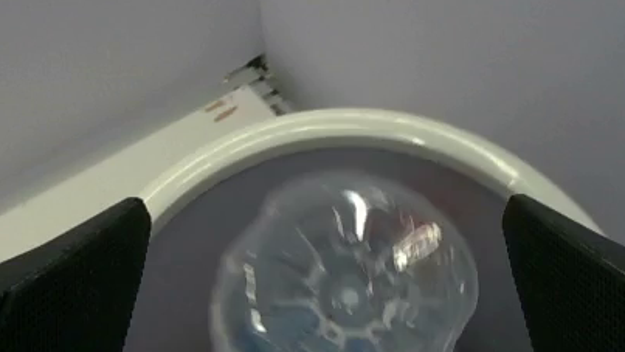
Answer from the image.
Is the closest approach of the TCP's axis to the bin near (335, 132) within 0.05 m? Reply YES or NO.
NO.
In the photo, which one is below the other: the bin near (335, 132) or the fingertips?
The fingertips.
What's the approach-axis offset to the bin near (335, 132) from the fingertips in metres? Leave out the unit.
0.120
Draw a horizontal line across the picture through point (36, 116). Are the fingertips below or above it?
Below.
